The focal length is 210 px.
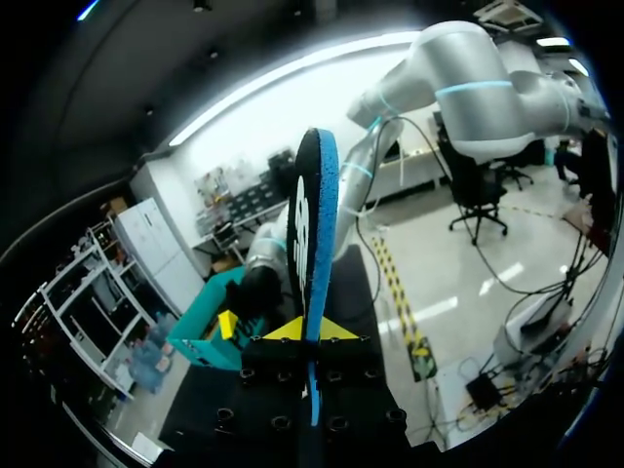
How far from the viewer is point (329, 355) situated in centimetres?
7.5

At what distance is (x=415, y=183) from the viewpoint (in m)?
2.972

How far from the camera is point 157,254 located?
8.336 ft

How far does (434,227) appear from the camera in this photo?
6.673 ft

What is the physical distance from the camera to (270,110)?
2.666m

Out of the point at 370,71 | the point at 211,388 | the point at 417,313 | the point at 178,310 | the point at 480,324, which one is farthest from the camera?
the point at 178,310

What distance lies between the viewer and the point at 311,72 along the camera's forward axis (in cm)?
235.8

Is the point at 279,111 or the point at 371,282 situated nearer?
the point at 371,282

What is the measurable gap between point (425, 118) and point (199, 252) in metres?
4.469

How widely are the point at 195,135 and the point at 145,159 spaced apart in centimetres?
102.2

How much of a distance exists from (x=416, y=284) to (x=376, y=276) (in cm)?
40.5

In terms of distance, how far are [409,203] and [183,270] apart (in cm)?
382.1

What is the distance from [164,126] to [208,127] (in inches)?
33.33

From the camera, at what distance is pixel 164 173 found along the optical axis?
291.4 cm

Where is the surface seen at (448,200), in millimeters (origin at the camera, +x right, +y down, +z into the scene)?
(1890, -543, 2378)

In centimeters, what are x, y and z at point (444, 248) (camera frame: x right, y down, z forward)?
(125.7, 8.3, 168.8)

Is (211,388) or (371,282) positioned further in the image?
(371,282)

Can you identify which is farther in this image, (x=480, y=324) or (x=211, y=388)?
(x=480, y=324)

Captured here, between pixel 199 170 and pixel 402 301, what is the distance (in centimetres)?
368.2

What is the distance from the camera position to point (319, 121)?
2668 millimetres

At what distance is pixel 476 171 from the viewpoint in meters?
1.217

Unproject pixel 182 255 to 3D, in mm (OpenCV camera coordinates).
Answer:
(-2254, 286, 3060)

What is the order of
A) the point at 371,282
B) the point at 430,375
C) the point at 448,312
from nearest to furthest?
the point at 430,375 → the point at 448,312 → the point at 371,282
